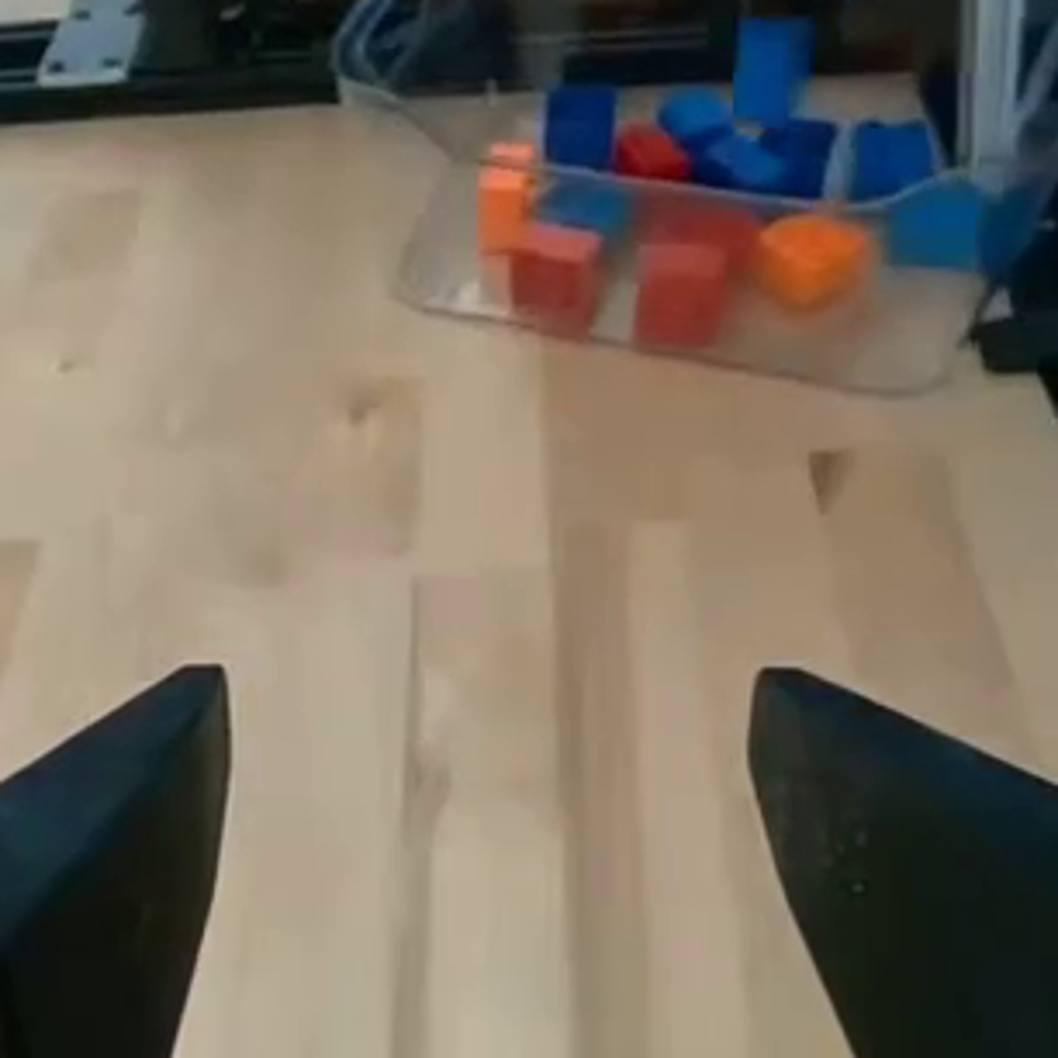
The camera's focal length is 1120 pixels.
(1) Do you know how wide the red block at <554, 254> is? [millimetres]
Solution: 35 millimetres.
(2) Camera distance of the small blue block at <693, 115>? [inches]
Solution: 19.2 inches.
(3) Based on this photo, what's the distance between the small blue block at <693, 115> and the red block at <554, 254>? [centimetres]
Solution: 10.4 centimetres.
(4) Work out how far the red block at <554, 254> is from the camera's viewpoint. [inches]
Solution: 17.8 inches.
